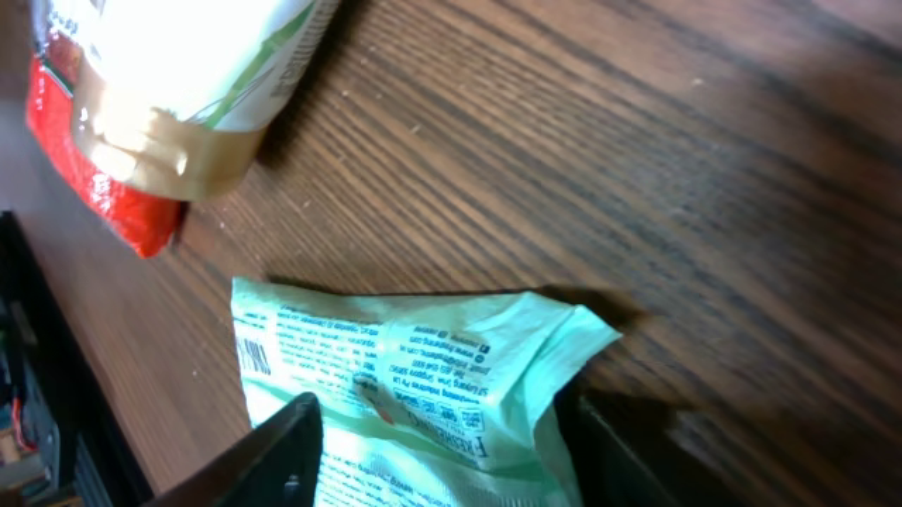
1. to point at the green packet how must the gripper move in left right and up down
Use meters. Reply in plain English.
Go 0.003 m left and 0.009 m up.
